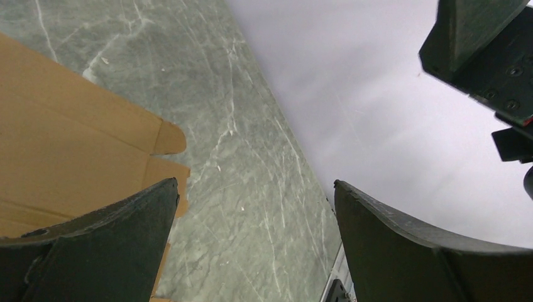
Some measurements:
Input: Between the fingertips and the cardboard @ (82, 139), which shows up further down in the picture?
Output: the fingertips
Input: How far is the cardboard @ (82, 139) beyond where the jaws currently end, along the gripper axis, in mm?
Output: 87 mm
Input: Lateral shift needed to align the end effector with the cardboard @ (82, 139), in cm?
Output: left: 17 cm
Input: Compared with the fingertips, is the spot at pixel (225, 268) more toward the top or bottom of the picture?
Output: bottom
